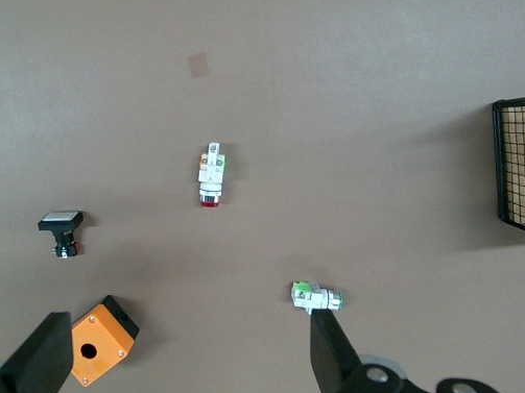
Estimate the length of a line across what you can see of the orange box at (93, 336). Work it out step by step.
Actual size ≈ 7.4 cm
Opposite edges: (79, 320), (116, 364)
Size in pixels = √((116 - 79)² + (364 - 320)²) = 57 px
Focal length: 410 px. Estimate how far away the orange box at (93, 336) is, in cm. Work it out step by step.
Depth = focal length · actual size / size in pixels = 410 · 7.4 / 57 = 53.2 cm
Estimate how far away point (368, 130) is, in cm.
52.4
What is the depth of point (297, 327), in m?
0.562
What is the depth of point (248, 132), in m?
0.535
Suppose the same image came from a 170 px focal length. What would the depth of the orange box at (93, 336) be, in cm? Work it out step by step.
Depth = focal length · actual size / size in pixels = 170 · 7.4 / 57 = 22.1 cm
